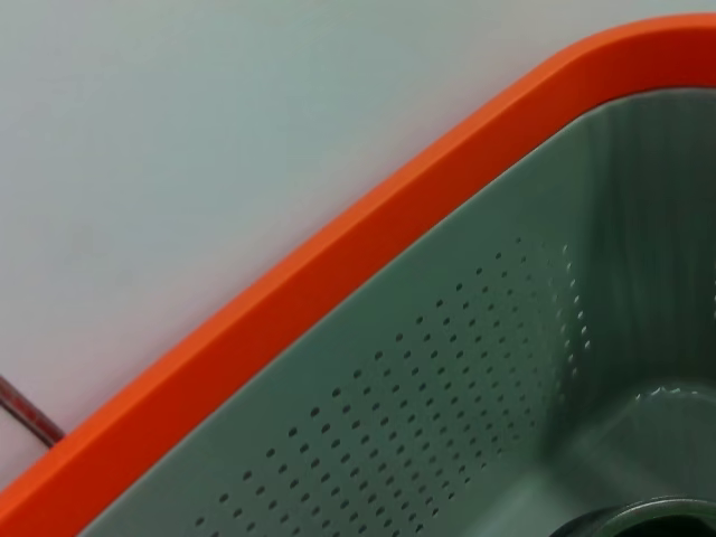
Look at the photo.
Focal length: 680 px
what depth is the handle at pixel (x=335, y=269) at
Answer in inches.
8.4
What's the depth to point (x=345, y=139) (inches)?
8.6
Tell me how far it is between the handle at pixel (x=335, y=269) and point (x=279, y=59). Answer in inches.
2.5
